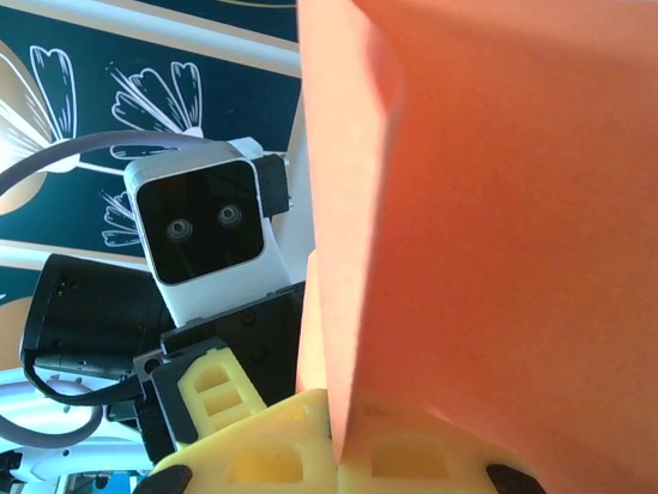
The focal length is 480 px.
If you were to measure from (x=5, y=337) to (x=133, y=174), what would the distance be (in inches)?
29.33

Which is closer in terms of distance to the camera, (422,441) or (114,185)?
(422,441)

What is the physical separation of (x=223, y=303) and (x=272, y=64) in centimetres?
49.9

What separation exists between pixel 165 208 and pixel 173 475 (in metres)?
0.12

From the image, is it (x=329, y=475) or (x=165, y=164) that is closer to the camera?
(x=329, y=475)

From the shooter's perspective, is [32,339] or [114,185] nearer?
[32,339]

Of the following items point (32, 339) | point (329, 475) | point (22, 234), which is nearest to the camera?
point (329, 475)

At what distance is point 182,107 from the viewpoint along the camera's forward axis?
0.62 m

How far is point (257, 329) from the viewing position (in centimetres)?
18.5

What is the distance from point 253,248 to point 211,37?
1.634 ft

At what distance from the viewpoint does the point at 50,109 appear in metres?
0.59

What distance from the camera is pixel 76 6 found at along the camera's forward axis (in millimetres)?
553

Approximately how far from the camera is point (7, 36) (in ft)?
1.82

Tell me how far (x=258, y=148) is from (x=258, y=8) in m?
0.49

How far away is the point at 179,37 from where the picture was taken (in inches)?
23.03

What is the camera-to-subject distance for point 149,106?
2.010 ft

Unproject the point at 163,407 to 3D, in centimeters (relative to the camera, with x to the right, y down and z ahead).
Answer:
(-4.9, 4.7, 14.0)

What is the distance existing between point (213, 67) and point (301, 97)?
120mm

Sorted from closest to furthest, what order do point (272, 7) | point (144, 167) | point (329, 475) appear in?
point (329, 475), point (144, 167), point (272, 7)

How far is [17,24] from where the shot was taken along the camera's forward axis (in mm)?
551

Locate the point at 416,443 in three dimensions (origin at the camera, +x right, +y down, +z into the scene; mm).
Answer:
(13, 29, 71)

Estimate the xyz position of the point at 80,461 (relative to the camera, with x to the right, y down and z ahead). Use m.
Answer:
(-0.236, 0.203, 0.447)

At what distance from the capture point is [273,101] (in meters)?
0.64
